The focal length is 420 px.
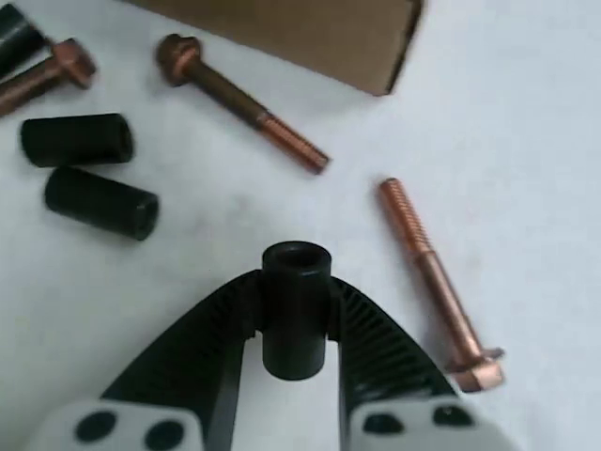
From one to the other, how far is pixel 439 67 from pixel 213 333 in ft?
0.46

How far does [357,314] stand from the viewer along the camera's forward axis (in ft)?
0.38

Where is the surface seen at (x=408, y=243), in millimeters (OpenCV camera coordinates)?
(36, 6, 150)

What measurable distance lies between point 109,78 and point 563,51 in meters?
0.19

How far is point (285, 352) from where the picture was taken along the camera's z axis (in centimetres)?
12.5

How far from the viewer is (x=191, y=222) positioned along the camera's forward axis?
15.7 centimetres

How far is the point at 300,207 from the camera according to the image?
0.523 ft

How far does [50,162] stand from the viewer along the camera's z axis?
15.0 centimetres

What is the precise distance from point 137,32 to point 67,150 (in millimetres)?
62

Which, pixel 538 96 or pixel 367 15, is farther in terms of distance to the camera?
pixel 538 96

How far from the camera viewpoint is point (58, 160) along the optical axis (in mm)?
149

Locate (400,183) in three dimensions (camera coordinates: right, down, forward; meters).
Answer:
(0.034, -0.015, 0.155)

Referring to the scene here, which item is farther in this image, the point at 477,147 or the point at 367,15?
the point at 477,147

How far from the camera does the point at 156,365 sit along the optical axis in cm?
9.0

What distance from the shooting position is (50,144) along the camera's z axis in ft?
0.48

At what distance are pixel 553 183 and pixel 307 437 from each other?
0.13 meters

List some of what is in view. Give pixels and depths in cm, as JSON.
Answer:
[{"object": "upright black sleeve", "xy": [296, 304], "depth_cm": 11.9}]
